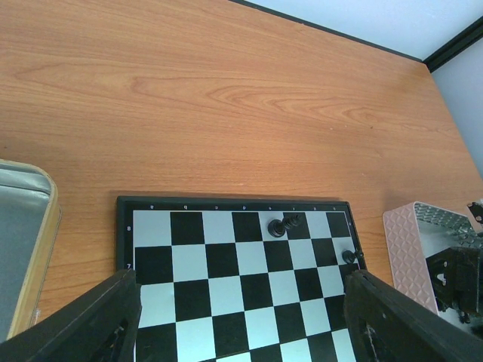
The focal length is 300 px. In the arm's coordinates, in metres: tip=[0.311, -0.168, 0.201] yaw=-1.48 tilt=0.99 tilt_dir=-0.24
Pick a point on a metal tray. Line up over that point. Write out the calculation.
Metal tray: pixel (29, 207)
Going straight down, the gripper lands at: (146, 315)
Gap right in the image ≈ -0.104 m
Gap up in the image ≈ 0.079 m
Image right, in the arm's axes = (cos(yaw), sin(yaw)) = (cos(-1.48), sin(-1.48)) = (0.091, -0.996)
Image up, in the arm's axes = (-sin(yaw), cos(yaw)) = (0.996, 0.091)
Move = gap right * image right + gap up * image up = -0.104 * (0.091, -0.996) + 0.079 * (0.996, 0.091) = (0.069, 0.111) m
New position = tip + move = (0.311, -0.168) + (0.069, 0.111) = (0.380, -0.057) m
Length of the move = sqrt(0.069^2 + 0.111^2) = 0.131 m
Lined up before the move (within 0.02 m)? 0.131 >= 0.02, so no
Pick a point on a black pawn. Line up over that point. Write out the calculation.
Black pawn: pixel (277, 226)
Going straight down, the gripper lands at: (146, 315)
Gap right in the image ≈ 0.117 m
Gap up in the image ≈ 0.088 m
Image right, in the arm's axes = (cos(yaw), sin(yaw)) = (cos(-1.48), sin(-1.48)) = (0.091, -0.996)
Image up, in the arm's axes = (-sin(yaw), cos(yaw)) = (0.996, 0.091)
Move = gap right * image right + gap up * image up = 0.117 * (0.091, -0.996) + 0.088 * (0.996, 0.091) = (0.098, -0.109) m
New position = tip + move = (0.311, -0.168) + (0.098, -0.109) = (0.409, -0.277) m
Length of the move = sqrt(0.098^2 + (-0.109)^2) = 0.147 m
Lined up before the move (within 0.02 m)? 0.147 >= 0.02, so no
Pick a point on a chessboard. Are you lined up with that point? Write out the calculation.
Chessboard: pixel (234, 292)
Going straight down, the gripper lands at: (146, 315)
Gap right in the image ≈ 0.075 m
Gap up in the image ≈ 0.022 m
Image right, in the arm's axes = (cos(yaw), sin(yaw)) = (cos(-1.48), sin(-1.48)) = (0.091, -0.996)
Image up, in the arm's axes = (-sin(yaw), cos(yaw)) = (0.996, 0.091)
Move = gap right * image right + gap up * image up = 0.075 * (0.091, -0.996) + 0.022 * (0.996, 0.091) = (0.029, -0.073) m
New position = tip + move = (0.311, -0.168) + (0.029, -0.073) = (0.340, -0.241) m
Length of the move = sqrt(0.029^2 + (-0.073)^2) = 0.079 m
Lined up (within 0.02 m)? 0.079 >= 0.02, so no
